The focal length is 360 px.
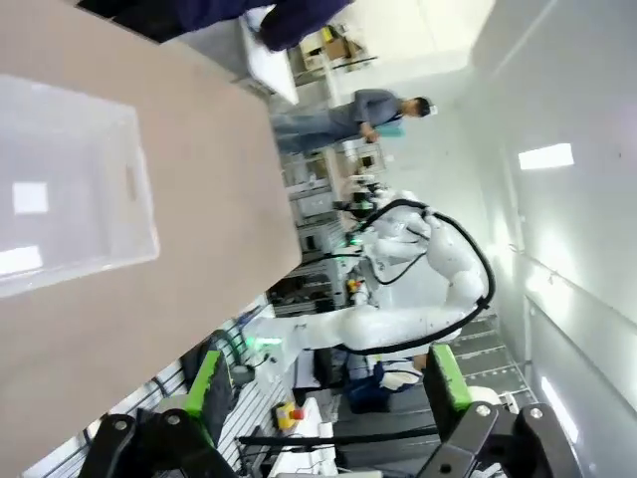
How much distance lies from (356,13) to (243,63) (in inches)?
125.25

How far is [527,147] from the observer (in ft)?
9.879

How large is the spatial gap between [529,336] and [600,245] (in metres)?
1.863

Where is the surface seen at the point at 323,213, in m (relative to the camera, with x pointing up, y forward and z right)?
(0.332, 3.599, 0.129)

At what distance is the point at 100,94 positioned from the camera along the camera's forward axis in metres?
0.512

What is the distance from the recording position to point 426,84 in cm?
415.7

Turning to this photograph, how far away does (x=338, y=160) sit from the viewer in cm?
293.1

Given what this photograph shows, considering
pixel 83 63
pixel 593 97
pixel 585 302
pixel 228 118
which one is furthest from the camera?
pixel 585 302

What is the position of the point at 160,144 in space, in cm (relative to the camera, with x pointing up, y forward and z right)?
(21.3, 69.1, -31.4)

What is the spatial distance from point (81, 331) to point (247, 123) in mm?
1010

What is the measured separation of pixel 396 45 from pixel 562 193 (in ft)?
8.654

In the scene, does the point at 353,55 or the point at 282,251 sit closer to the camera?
the point at 282,251

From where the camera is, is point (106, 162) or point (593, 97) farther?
point (593, 97)

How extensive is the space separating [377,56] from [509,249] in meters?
2.833

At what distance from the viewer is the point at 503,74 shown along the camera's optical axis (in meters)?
3.085

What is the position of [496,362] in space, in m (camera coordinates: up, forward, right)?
(-1.476, 4.019, 2.353)

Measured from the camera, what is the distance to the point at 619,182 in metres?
1.734

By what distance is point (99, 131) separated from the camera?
0.465m

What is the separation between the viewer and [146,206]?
47.4 centimetres

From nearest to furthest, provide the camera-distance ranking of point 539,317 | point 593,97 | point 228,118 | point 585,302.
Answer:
1. point 228,118
2. point 593,97
3. point 585,302
4. point 539,317

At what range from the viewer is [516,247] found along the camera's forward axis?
366.9cm

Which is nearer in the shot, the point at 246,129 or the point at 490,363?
the point at 246,129

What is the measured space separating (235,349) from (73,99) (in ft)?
2.608
